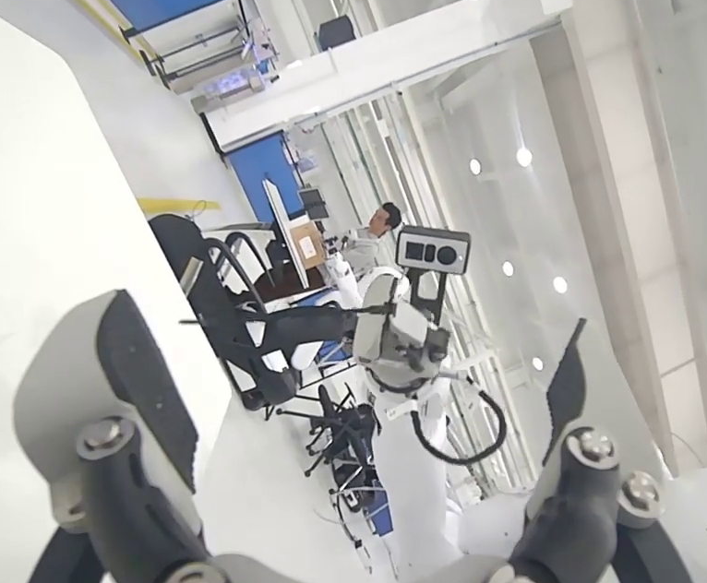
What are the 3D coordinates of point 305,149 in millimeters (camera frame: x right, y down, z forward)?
(-657, -1985, 6224)

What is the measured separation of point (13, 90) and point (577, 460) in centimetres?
63.5

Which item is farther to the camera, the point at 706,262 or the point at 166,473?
the point at 706,262

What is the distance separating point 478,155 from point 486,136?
356 millimetres

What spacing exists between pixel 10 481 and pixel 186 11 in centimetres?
458.2

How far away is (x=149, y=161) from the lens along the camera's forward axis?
128.38 inches

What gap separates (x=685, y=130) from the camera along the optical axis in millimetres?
3684

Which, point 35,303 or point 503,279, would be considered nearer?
point 35,303

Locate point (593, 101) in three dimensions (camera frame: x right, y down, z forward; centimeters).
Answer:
(217.6, -173.8, 396.0)

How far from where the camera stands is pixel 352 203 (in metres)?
6.416

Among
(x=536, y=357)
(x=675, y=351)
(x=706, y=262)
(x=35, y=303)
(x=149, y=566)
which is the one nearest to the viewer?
(x=149, y=566)

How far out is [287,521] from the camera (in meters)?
2.977

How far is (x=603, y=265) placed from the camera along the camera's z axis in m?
4.890

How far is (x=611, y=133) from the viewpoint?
3995 mm

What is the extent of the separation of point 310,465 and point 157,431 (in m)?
4.229

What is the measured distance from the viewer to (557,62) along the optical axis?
4374 mm

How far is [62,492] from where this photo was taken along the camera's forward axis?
76 millimetres

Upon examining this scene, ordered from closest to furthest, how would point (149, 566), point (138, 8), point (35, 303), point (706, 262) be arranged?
point (149, 566) → point (35, 303) → point (138, 8) → point (706, 262)

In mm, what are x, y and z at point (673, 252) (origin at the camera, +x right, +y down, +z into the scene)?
(3113, -384, 4182)

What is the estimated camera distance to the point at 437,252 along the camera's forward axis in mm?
388

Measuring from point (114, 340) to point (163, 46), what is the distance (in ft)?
16.852

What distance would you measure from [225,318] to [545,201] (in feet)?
15.712

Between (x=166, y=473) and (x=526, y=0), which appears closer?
(x=166, y=473)
